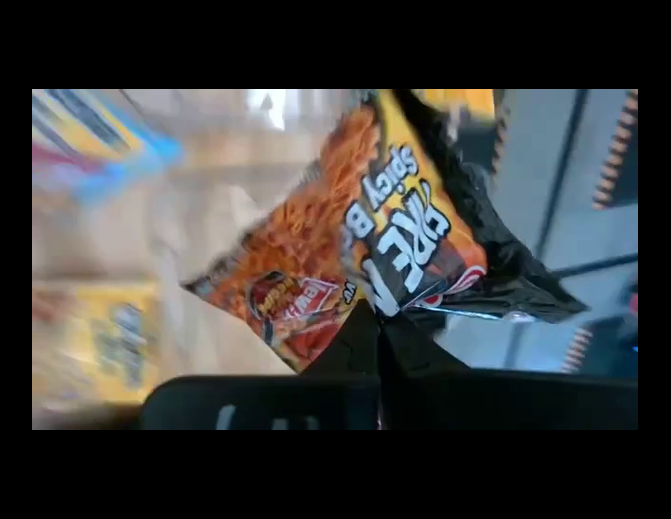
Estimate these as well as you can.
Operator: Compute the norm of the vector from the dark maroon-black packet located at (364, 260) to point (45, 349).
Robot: 293 mm
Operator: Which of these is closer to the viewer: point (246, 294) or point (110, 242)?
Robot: Point (246, 294)
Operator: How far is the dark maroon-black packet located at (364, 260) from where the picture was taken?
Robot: 96 mm
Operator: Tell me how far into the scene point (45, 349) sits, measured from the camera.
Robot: 242 mm
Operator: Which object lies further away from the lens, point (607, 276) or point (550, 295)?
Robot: Point (607, 276)
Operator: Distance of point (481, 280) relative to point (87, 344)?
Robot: 306 mm
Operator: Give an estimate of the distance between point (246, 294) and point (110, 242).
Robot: 207 mm
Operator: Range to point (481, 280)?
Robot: 108 mm
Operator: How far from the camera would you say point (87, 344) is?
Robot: 253 mm
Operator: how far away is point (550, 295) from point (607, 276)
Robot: 2202 mm
